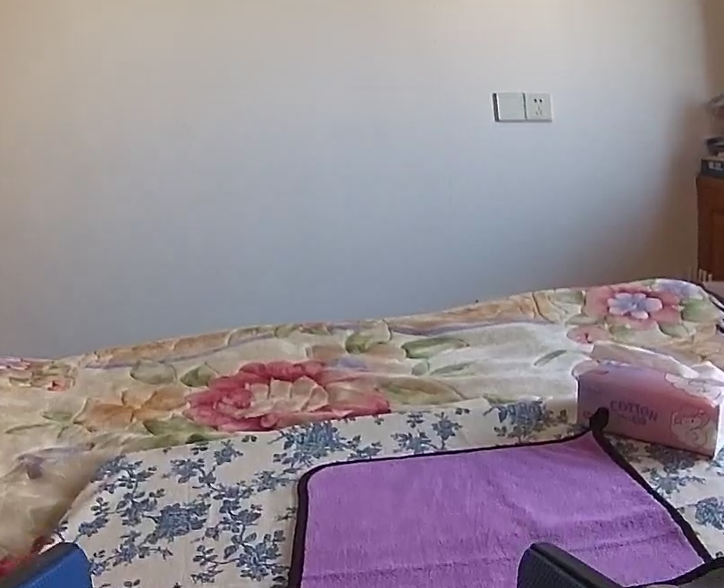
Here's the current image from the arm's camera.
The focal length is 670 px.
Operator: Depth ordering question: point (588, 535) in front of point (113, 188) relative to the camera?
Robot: yes
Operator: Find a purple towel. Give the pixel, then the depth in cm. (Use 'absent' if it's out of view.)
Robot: (482, 527), 46.4 centimetres
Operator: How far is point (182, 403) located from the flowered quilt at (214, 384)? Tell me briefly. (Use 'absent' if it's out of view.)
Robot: Around 6.4 centimetres, point to point.
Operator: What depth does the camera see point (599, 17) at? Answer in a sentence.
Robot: That's 180.6 centimetres.
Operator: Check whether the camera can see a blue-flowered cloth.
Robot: yes
